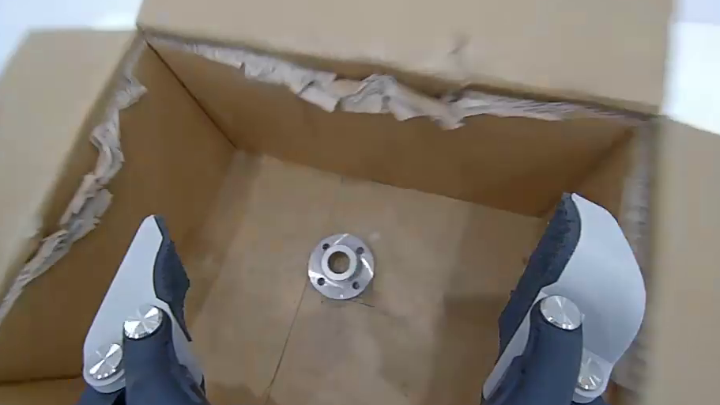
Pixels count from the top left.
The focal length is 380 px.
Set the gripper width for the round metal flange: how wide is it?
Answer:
Best guess: 56 mm.
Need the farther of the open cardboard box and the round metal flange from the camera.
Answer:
The more distant is the round metal flange.
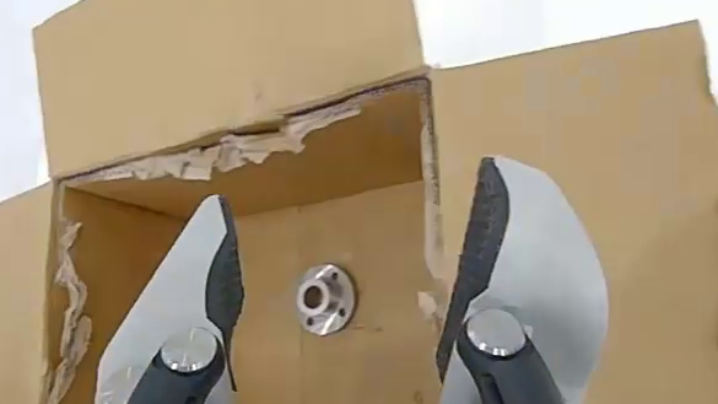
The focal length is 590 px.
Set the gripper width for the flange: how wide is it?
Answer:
Best guess: 50 mm.
